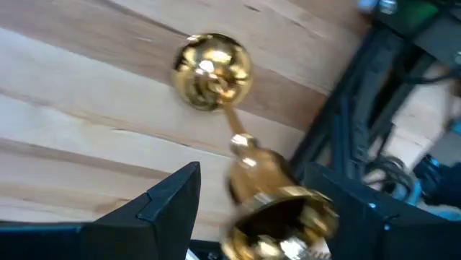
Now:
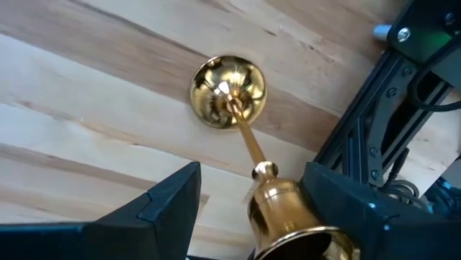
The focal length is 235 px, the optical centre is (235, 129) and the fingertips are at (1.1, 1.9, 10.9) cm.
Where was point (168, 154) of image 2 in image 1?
[154, 138]
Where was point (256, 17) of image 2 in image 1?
out of view
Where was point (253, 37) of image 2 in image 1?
[236, 14]
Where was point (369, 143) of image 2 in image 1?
[356, 119]
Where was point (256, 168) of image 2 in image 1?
[233, 139]
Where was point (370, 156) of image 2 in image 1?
[357, 133]
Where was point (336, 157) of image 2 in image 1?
[323, 135]
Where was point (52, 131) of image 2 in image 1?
[30, 118]
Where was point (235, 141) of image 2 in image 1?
[221, 123]
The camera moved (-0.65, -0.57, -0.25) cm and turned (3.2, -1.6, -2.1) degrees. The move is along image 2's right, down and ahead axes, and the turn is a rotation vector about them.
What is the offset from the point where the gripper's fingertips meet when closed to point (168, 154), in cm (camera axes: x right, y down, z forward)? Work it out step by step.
Match in image 1: (154, 138)
Lens distortion: small
Without the rotation = (154, 138) rotated by (-3.2, 1.6, 2.1) degrees = (161, 148)
Parallax in x = 161 − 168 = -7 px, too small to triangulate
Depth by eye ≈ 22.2 cm
Right of the camera = (x − centre x) × depth / focal length = (168 − 235) × 22.2 / 235 = -6.3 cm
Down from the camera = (y − centre y) × depth / focal length = (154 − 129) × 22.2 / 235 = 2.4 cm
Offset = (right, down, depth) − fingertips = (-6.3, 2.4, 22.2) − (1.1, 1.9, 10.9) = (-7.4, 0.5, 11.3) cm
Between the fingers? no
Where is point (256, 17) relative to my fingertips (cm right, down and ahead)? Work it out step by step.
Match in image 1: out of view, so can't triangulate
Depth by eye ≈ 18.2 cm
Right of the camera = (x − centre x) × depth / focal length = (256 − 235) × 18.2 / 235 = 1.6 cm
Down from the camera = (y − centre y) × depth / focal length = (17 − 129) × 18.2 / 235 = -8.7 cm
Offset = (right, down, depth) − fingertips = (1.6, -8.7, 18.2) − (1.1, 1.9, 10.9) = (0.5, -10.6, 7.3) cm
Between the fingers? no
